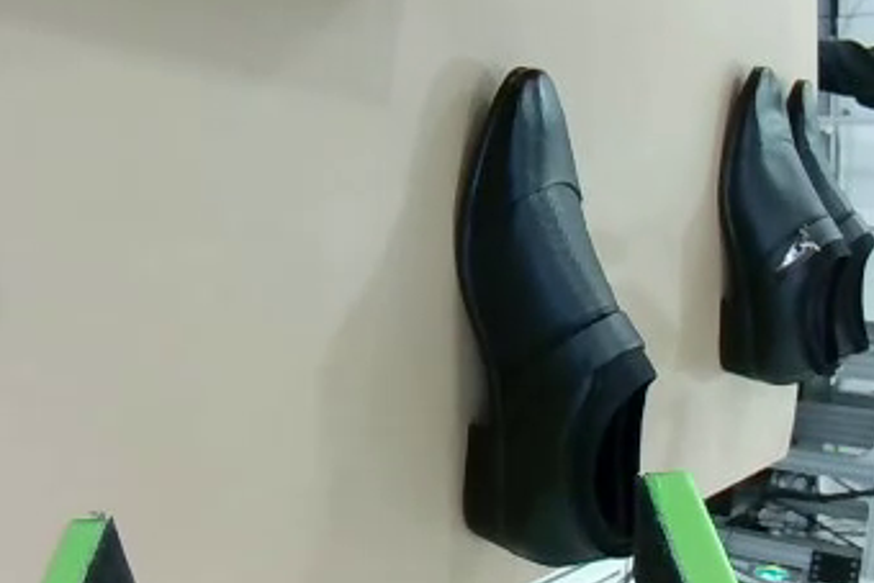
the black shoe near (566,371) physical width: 3.2 inches
the black shoe near (566,371) long side: 10.3 inches
depth of the black shoe near (566,371): 18.1 inches
